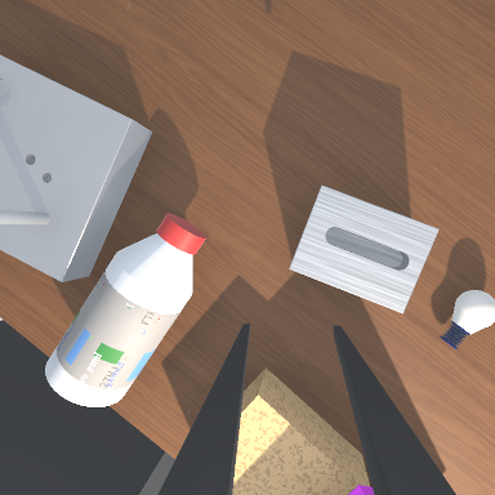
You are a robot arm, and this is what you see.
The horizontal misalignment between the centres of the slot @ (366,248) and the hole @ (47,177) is 0.22 m.
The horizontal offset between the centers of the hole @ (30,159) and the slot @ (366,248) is 0.23 m.
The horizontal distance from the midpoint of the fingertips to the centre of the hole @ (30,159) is 0.20 m.
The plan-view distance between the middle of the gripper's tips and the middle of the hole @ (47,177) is 0.19 m.
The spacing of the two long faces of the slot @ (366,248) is 0.01 m.
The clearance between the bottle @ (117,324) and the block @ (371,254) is 0.06 m.
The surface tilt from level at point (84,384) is 18°.
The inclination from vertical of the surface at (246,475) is 90°.
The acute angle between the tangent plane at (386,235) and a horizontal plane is 1°.
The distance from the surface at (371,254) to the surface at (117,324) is 0.16 m.
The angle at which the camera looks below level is 80°.
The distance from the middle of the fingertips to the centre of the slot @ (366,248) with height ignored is 0.05 m.
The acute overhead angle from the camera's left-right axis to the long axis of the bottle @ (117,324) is 56°.
